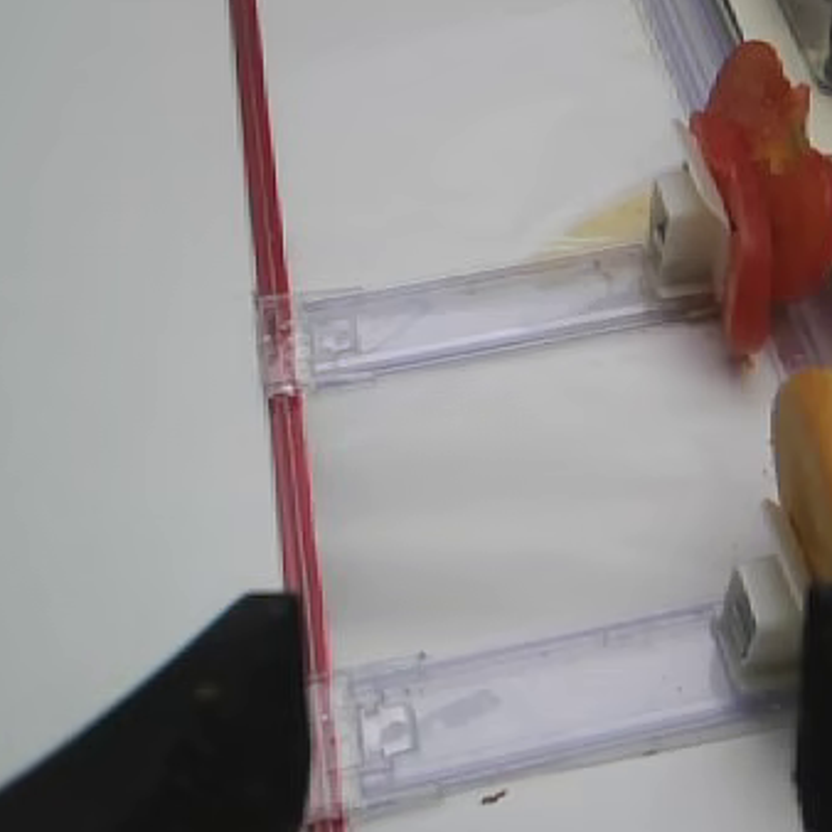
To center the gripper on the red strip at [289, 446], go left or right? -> Left.
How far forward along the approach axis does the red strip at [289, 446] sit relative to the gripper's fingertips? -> Roughly 0.250 meters.
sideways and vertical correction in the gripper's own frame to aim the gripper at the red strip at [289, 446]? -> Left: 0.080 meters, down: 0.085 meters.
